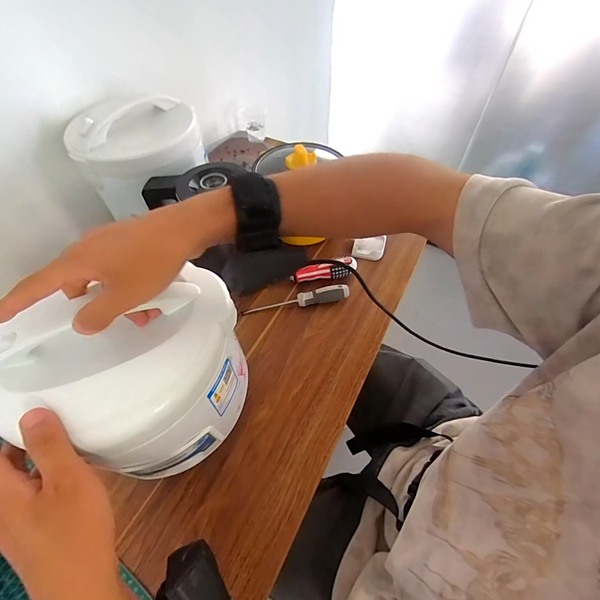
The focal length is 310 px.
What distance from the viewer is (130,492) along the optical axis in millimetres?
384

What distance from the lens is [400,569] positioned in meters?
0.301

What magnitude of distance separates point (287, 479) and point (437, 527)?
0.577 feet

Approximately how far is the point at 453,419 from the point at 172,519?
17.97 inches

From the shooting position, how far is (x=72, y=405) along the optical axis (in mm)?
228

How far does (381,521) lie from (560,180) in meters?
1.408

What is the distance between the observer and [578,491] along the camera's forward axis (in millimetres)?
209

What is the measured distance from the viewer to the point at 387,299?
54.1 cm

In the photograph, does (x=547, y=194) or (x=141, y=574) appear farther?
(x=141, y=574)

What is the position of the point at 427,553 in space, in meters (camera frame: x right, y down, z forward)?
(0.118, 0.236, 0.285)

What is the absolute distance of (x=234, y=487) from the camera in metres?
0.386

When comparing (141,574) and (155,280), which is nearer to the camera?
(155,280)

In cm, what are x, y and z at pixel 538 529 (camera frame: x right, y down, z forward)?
(17.2, 16.5, 22.1)

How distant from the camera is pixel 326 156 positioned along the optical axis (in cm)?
60.0

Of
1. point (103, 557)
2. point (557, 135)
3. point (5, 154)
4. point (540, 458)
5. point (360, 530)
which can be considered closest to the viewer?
point (103, 557)

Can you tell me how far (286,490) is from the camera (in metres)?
0.381

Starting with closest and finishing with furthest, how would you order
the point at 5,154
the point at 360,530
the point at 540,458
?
the point at 540,458
the point at 360,530
the point at 5,154

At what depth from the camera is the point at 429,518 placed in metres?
0.309

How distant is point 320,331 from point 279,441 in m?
0.180

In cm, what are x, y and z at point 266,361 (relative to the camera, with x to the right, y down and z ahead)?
(-5.2, 9.6, 47.6)

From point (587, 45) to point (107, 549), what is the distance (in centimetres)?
141.3

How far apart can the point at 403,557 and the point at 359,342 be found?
10.52 inches

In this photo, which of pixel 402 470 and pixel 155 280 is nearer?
pixel 155 280
